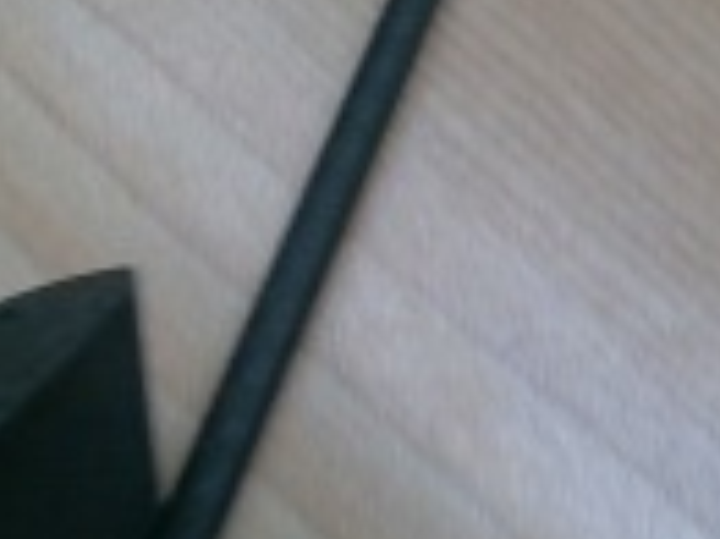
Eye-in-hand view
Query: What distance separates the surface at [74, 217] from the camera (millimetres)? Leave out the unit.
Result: 115
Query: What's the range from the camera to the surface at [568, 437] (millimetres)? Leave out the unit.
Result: 104
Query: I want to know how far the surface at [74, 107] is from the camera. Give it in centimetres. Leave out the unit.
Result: 12.0
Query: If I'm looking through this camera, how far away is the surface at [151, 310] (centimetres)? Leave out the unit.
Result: 11.1
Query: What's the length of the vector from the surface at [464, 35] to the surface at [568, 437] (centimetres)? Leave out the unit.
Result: 4.2
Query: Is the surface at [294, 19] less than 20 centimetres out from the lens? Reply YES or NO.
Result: YES
